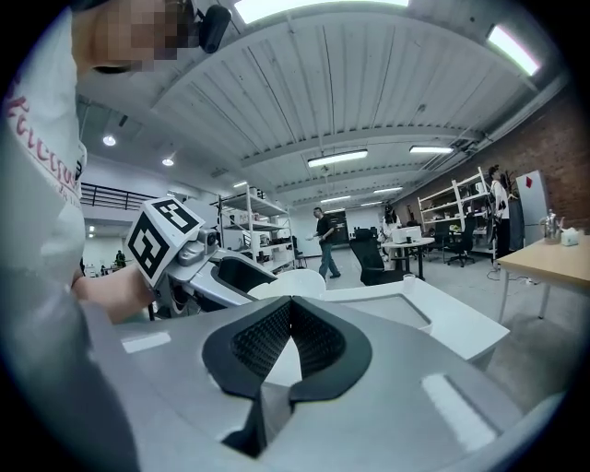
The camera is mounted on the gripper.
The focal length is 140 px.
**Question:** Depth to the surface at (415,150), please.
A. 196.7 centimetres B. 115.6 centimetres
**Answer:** A

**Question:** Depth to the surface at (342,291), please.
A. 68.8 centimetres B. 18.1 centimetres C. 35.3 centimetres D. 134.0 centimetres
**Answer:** A

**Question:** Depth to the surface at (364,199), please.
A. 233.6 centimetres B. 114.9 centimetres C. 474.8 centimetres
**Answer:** C

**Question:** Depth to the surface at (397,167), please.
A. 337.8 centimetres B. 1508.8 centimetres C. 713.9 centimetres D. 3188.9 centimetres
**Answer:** A

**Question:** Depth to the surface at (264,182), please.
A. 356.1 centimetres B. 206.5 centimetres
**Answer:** A

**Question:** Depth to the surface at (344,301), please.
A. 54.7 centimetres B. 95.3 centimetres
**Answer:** A

